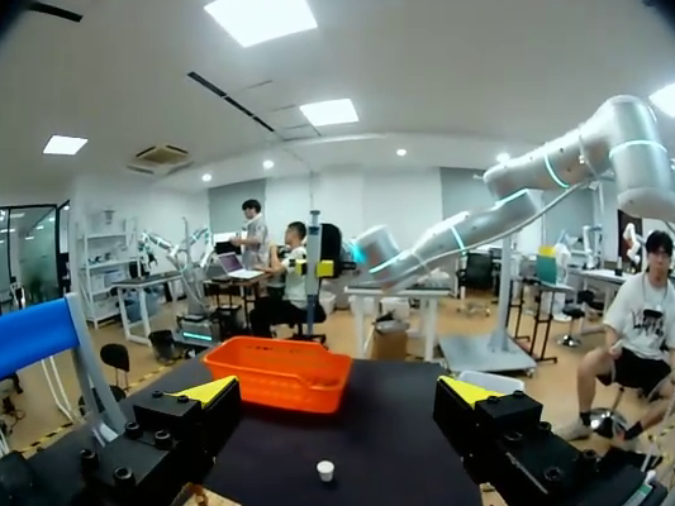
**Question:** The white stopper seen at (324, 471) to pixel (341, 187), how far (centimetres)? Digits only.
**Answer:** 515.6

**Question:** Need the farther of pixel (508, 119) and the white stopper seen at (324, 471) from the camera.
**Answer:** pixel (508, 119)

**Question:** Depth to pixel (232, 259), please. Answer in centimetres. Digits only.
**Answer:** 271.1

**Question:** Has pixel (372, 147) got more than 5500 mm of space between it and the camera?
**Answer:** no

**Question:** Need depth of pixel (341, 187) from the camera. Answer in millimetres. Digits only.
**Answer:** 5176

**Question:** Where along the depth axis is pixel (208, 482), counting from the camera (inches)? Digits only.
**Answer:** 9.2

